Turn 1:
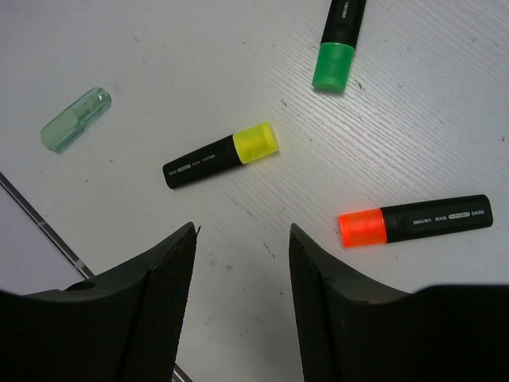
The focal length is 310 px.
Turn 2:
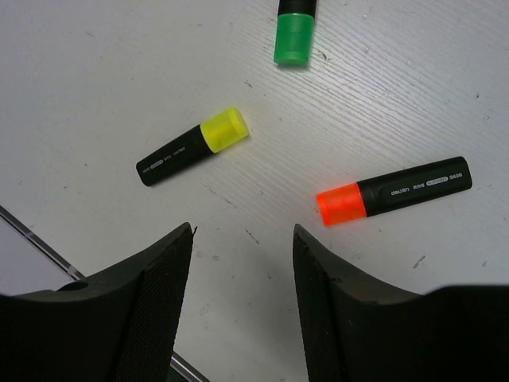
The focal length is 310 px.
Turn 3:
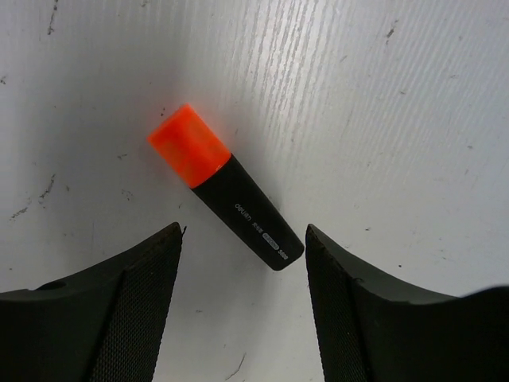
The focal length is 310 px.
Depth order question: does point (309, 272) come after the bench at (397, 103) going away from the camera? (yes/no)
no

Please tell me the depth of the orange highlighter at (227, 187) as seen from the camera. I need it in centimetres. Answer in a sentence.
It's about 15.5 cm away.

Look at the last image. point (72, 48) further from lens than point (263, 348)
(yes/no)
no

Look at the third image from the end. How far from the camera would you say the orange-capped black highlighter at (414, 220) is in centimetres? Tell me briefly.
Estimated at 22.6 cm.

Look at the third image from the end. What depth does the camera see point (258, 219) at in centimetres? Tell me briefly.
About 27.0 cm from the camera.

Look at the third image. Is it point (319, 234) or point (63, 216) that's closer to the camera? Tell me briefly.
Should be point (319, 234).

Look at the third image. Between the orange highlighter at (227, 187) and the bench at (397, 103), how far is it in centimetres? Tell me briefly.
~10.0 cm

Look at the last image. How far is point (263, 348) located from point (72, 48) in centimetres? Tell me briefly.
Best guess: 21.2 cm.

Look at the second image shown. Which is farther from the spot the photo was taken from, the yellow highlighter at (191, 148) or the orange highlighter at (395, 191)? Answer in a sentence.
The yellow highlighter is farther.

